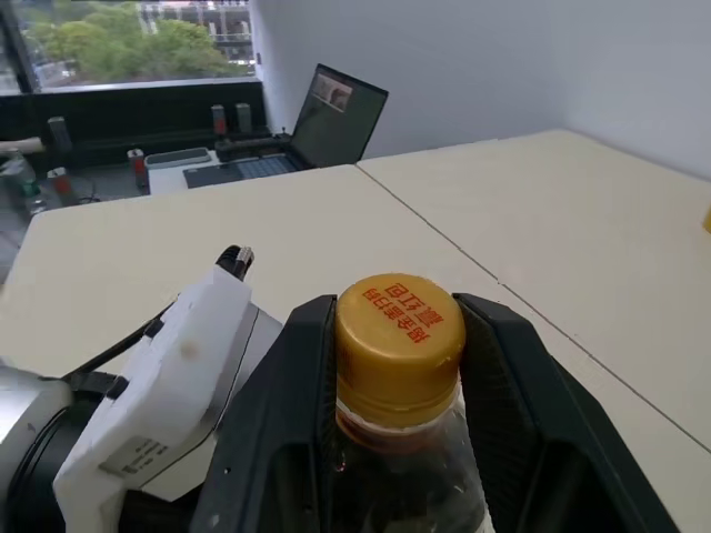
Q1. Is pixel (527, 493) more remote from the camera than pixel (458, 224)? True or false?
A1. False

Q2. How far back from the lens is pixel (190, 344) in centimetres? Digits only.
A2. 9.6

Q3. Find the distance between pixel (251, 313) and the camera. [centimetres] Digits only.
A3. 11.9

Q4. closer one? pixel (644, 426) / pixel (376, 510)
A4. pixel (376, 510)

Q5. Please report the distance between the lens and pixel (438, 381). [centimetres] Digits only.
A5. 8.3

